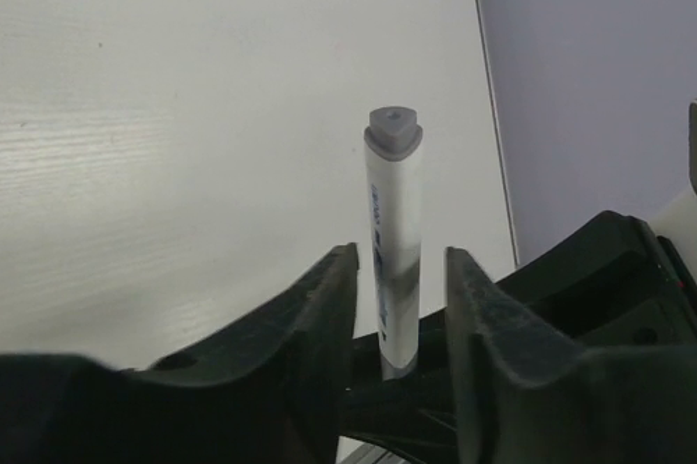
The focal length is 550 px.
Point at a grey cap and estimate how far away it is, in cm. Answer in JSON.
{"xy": [395, 134], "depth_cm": 11.6}
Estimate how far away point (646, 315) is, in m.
0.16
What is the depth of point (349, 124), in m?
0.47
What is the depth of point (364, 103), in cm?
48.9
